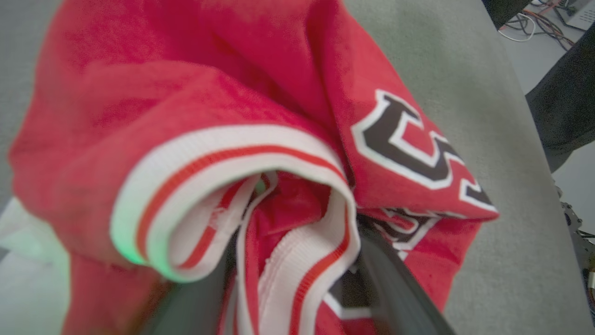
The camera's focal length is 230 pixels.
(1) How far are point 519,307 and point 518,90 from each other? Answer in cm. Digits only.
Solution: 15
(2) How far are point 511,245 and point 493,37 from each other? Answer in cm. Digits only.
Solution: 17
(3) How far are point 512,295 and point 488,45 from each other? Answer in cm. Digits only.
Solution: 18
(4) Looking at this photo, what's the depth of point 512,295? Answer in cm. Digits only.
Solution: 11
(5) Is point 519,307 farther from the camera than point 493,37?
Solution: No.
